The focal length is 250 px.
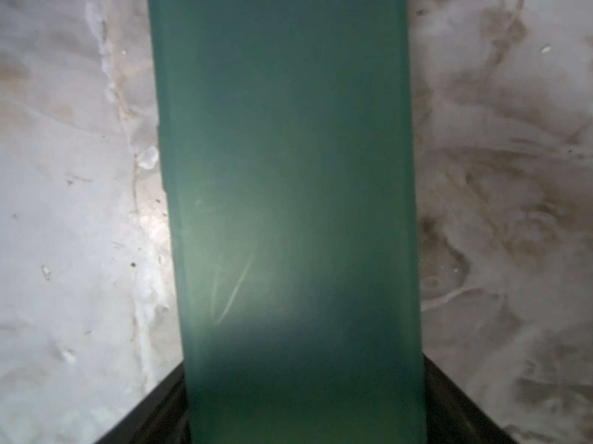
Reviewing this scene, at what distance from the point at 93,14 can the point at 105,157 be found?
4.7 cm

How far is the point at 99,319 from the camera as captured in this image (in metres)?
0.099

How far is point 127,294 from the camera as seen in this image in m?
0.098

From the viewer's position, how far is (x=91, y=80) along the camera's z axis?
94mm

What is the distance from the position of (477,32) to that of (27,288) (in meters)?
0.191

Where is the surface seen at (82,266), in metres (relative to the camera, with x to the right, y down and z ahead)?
(-0.081, 0.016, 0.098)

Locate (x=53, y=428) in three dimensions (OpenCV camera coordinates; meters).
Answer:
(-0.095, 0.075, 0.102)

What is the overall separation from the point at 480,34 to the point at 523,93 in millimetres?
26

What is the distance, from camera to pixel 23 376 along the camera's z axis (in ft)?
0.332

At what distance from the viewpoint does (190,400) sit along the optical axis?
78mm

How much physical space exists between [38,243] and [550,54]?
0.203 metres

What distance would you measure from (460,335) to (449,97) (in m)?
0.086

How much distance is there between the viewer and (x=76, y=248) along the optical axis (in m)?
0.098

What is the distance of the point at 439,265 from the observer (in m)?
0.094

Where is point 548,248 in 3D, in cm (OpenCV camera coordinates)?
(9.9, 0.9, 9.3)

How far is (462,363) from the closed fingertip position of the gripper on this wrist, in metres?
0.061

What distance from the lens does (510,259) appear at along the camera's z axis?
94mm

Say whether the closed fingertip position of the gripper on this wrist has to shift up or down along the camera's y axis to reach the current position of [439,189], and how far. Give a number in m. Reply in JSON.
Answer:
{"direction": "up", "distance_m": 0.062}

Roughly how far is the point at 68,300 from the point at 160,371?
0.043m

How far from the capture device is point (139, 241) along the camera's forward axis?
97mm

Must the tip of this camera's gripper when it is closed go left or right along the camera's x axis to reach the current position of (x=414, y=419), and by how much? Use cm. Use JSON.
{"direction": "right", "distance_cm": 3.2}

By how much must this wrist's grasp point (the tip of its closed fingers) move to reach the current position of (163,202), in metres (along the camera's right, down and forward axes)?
(-0.054, -0.057, 0.000)
